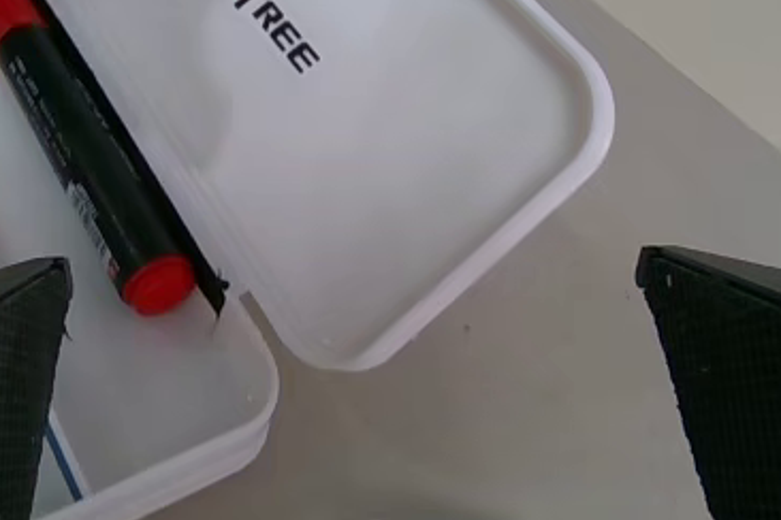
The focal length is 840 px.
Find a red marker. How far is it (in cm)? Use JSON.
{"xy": [146, 265], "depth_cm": 18.4}
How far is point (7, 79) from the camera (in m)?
0.225
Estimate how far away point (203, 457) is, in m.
0.164
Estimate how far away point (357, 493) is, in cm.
18.2
